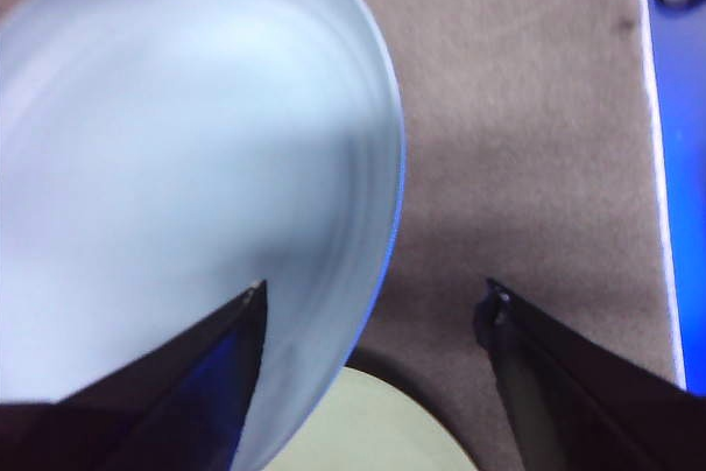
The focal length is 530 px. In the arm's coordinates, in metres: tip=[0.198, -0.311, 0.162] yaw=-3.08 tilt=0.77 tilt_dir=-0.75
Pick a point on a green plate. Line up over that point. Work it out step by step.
Green plate: at (379, 429)
Where the gripper would land: (561, 301)
Error right in the picture ≈ -0.101 m
Error up in the picture ≈ -0.069 m
Picture right, in the arm's axes = (cos(yaw), sin(yaw)) = (cos(-3.08), sin(-3.08)) = (-0.998, -0.062)
Picture up, in the arm's axes = (-sin(yaw), cos(yaw)) = (0.062, -0.998)
Move = error right × picture right + error up × picture up = -0.101 × (-0.998, -0.062) + (-0.069) × (0.062, -0.998) = (0.097, 0.075) m
New position = tip + move = (0.198, -0.311) + (0.097, 0.075) = (0.295, -0.236) m
Distance to move = √(0.097² + 0.075²) = 0.123 m
Lined up to begin with (within 0.02 m)? 0.123 ≥ 0.02, so no
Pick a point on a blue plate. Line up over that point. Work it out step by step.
Blue plate: at (168, 145)
Where the gripper would land: (561, 301)
Error right in the picture ≈ -0.118 m
Error up in the picture ≈ 0.065 m
Picture right, in the arm's axes = (cos(yaw), sin(yaw)) = (cos(-3.08), sin(-3.08)) = (-0.998, -0.062)
Picture up, in the arm's axes = (-sin(yaw), cos(yaw)) = (0.062, -0.998)
Move = error right × picture right + error up × picture up = -0.118 × (-0.998, -0.062) + 0.065 × (0.062, -0.998) = (0.122, -0.058) m
New position = tip + move = (0.198, -0.311) + (0.122, -0.058) = (0.320, -0.369) m
Distance to move = √(0.122² + (-0.058)²) = 0.135 m
Lined up to begin with (within 0.02 m)? 0.135 ≥ 0.02, so no
